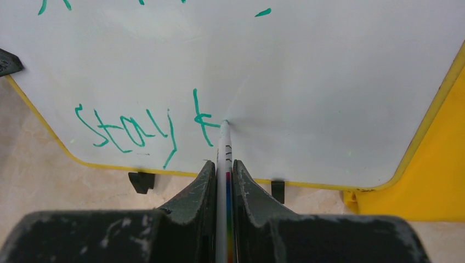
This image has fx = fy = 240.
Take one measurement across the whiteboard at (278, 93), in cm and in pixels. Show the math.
Real size: about 34.8 cm
Opposite edges: (24, 93), (435, 93)
Size in the image = 435 - 24 = 411 px
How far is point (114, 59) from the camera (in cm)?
18.8
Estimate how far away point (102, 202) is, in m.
0.301
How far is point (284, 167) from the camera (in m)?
0.230
